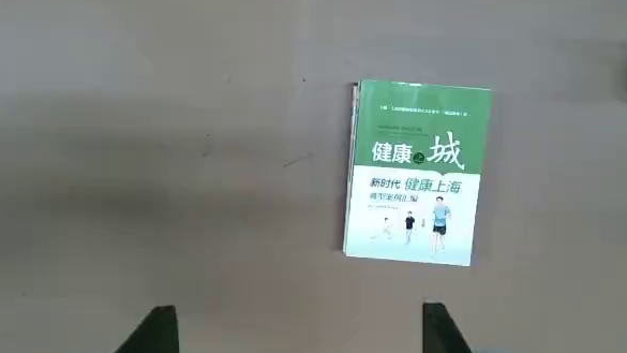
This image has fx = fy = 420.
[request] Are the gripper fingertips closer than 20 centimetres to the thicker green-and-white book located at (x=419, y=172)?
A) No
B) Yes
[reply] A) No
